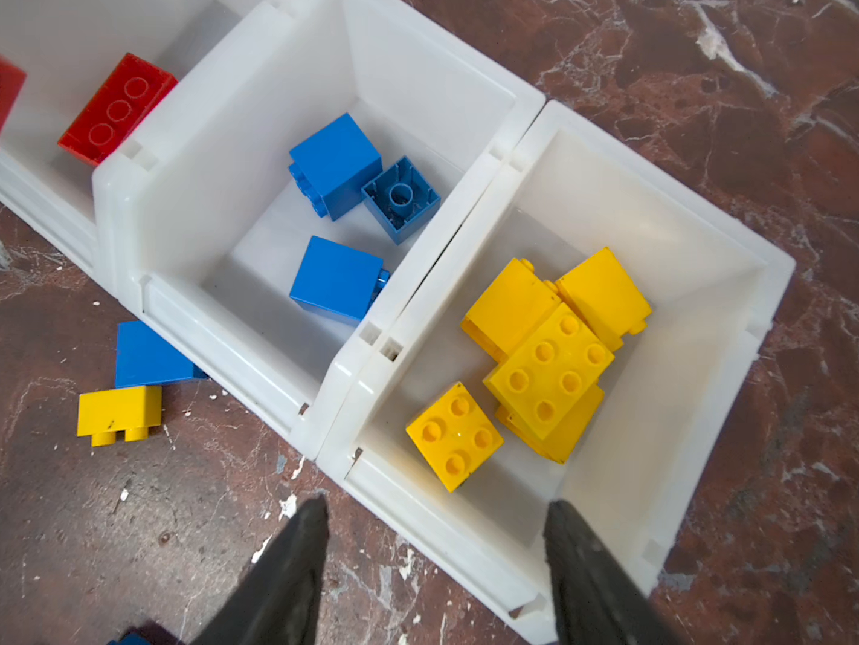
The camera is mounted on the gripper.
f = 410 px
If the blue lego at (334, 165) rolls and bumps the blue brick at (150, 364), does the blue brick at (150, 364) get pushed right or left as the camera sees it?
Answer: left
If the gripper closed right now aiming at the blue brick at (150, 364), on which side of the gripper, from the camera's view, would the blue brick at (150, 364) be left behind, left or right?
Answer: left
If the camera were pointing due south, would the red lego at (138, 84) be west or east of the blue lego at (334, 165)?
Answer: east
